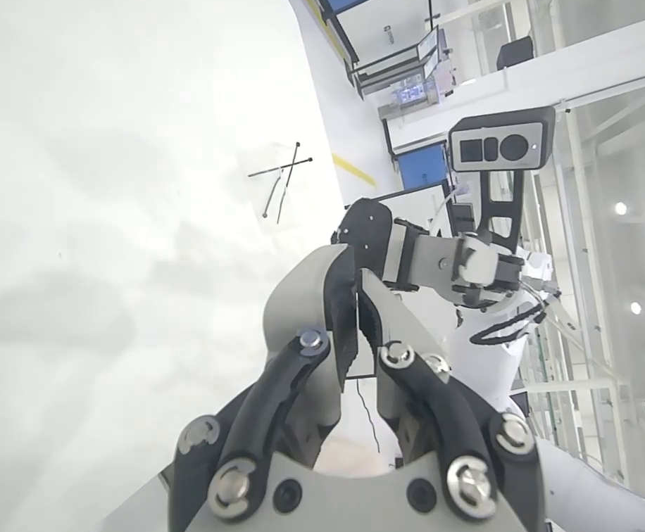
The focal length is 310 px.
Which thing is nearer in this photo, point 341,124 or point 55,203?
point 55,203

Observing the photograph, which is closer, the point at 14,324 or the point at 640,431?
the point at 14,324

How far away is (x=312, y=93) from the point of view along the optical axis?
0.554 m

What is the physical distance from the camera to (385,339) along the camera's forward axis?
0.296 ft

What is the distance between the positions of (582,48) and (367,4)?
173.7 cm

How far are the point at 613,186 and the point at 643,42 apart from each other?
171.3 centimetres

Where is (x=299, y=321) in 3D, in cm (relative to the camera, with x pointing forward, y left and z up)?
(9.6, 0.6, -1.7)

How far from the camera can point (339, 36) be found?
7.586ft

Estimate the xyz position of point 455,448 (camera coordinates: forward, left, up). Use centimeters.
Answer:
(5.9, -2.6, -3.5)

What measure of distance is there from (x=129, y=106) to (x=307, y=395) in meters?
0.248

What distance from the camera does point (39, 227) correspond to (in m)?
0.176

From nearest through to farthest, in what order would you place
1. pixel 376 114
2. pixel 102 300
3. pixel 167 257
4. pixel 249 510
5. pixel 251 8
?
pixel 249 510 → pixel 102 300 → pixel 167 257 → pixel 251 8 → pixel 376 114

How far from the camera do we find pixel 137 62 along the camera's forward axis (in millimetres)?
246

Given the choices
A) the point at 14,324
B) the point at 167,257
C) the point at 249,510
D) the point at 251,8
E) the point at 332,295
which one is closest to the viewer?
the point at 249,510

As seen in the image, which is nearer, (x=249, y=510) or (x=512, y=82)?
(x=249, y=510)

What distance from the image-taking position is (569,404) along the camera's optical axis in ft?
12.136

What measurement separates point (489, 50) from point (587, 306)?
131.77 inches

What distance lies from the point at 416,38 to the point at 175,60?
2881 mm

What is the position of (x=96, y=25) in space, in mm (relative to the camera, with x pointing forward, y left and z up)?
(222, 148, 161)

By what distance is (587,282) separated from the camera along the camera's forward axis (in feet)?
11.719

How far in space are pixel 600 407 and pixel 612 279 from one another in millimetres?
1649

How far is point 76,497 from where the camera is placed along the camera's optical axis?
6.64 inches

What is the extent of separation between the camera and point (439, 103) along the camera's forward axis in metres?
2.808
